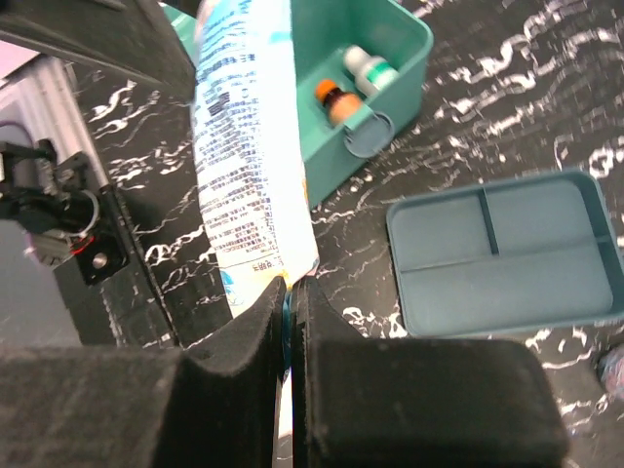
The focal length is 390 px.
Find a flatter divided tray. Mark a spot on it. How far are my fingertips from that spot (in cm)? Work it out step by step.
Where the fingertips would meet: at (291, 280), depth ≈ 14.9 cm
Flatter divided tray: at (508, 255), depth ≈ 41.0 cm
Ahead = object depth - fingertip depth = 41.0 - 14.9 = 26.1 cm
Right of the fingertips ≈ 21.9 cm
Down from the fingertips ≈ 0.3 cm
Total distance = √(ahead² + right² + down²) = √(26.1² + 21.9² + 0.3²) = 34.1 cm
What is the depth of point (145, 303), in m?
0.498
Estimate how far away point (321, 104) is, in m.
0.497
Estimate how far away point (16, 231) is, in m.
0.570
